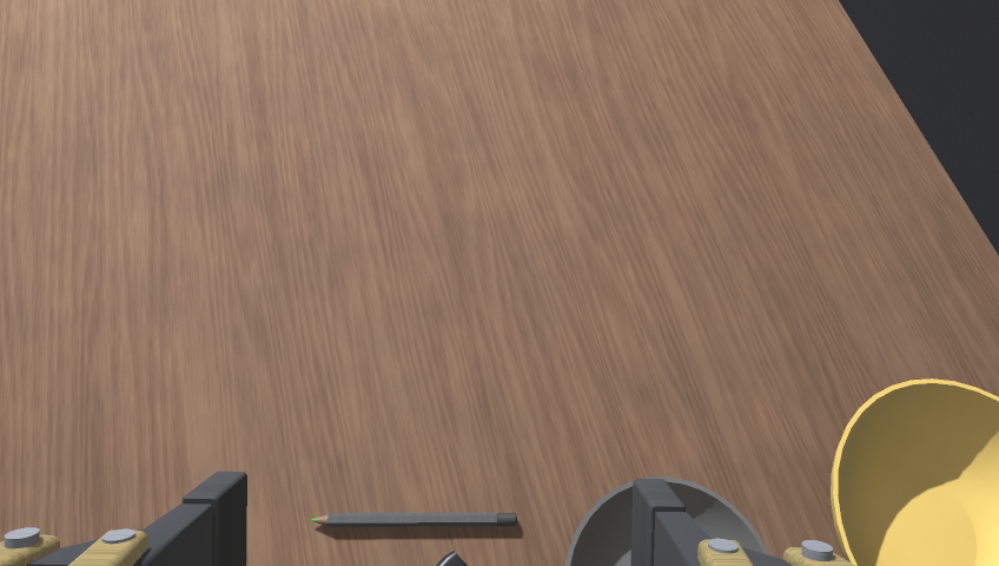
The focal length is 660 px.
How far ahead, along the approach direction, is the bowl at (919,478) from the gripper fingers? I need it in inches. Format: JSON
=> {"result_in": 12.3}
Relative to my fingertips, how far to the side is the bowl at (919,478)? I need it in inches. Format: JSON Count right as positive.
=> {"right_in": 12.2}
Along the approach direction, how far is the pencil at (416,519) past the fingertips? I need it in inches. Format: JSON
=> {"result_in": 10.4}
